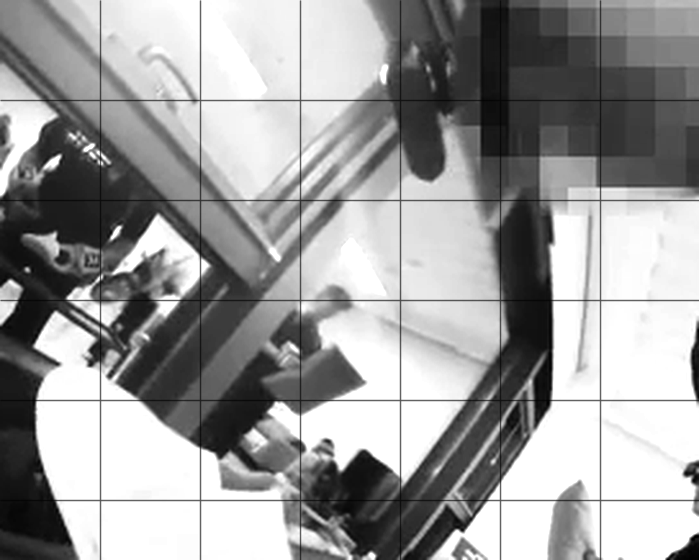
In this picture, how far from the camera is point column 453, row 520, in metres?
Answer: 2.43 m
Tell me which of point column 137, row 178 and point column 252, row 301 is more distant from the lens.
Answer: Point column 252, row 301
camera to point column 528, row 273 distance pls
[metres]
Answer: 1.94 m
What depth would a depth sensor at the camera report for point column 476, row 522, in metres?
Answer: 2.40 m
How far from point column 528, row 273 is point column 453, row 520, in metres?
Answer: 1.82 m
